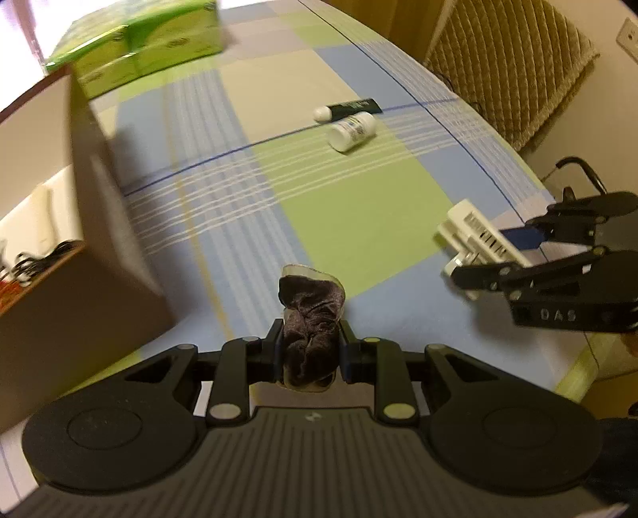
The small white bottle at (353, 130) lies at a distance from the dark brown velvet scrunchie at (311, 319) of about 0.194 metres.
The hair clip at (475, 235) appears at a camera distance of 0.194 metres.
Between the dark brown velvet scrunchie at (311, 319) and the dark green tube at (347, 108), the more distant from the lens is the dark green tube.
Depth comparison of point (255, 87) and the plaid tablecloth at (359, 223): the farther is point (255, 87).
